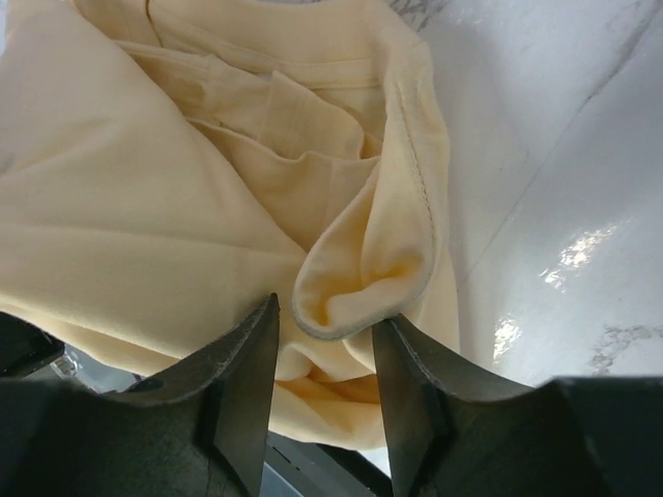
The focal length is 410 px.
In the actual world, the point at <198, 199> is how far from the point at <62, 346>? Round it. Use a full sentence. Between the point at <198, 199> and the point at <62, 346>, the distance is 0.38 meters.
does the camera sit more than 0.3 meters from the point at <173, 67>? No.
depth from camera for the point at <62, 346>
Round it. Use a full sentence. The distance from the camera to the point at <62, 346> comes out to 0.42 meters.
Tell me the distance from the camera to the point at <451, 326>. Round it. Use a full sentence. Measured from the camera, the point at <451, 326> is 0.17 meters away.
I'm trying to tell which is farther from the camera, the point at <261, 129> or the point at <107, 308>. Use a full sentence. Of the point at <261, 129> and the point at <107, 308>, the one sitting further away is the point at <261, 129>.
